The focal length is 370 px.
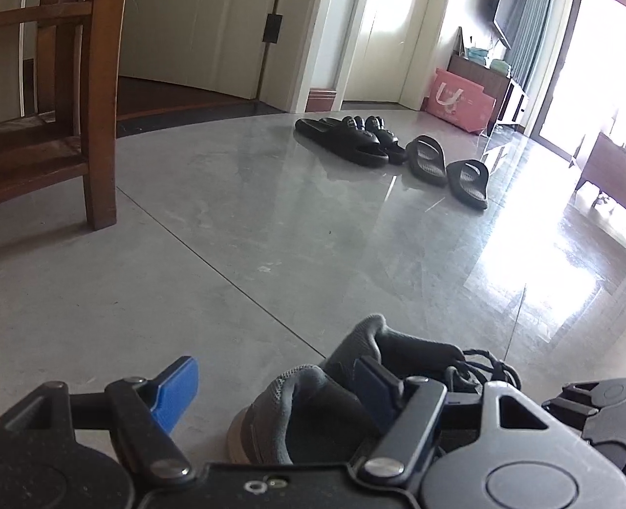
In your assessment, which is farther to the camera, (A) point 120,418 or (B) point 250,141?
(B) point 250,141

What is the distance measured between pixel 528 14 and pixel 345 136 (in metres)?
3.414

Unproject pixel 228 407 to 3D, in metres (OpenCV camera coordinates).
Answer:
(-0.067, 0.123, 0.272)

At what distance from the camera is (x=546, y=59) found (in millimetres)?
2854

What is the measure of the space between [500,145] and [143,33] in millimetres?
1878

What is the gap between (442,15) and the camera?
151.0 centimetres

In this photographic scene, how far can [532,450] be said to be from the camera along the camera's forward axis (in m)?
0.058

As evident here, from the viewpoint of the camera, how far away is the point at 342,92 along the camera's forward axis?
3.984 feet

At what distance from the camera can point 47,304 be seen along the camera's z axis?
294 millimetres

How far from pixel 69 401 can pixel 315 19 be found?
1116 mm

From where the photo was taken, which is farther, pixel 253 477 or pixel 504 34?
pixel 504 34

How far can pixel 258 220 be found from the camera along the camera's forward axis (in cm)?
51.4

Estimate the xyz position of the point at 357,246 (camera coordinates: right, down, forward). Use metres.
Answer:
(0.064, -0.011, 0.524)

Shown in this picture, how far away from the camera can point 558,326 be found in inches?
20.05

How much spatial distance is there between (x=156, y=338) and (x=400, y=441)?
0.957 feet

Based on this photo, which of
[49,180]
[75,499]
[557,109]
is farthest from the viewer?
[557,109]

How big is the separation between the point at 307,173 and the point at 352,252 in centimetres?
24.7

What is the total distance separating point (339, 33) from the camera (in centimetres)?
102.8

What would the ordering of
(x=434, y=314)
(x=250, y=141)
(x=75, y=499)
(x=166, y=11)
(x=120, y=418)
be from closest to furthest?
(x=75, y=499)
(x=120, y=418)
(x=434, y=314)
(x=250, y=141)
(x=166, y=11)

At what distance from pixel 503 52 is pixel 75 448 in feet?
11.977

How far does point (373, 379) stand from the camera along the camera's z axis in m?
0.114

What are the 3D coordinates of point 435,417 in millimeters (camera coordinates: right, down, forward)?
(30, 37, 77)

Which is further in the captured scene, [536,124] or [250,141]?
[536,124]
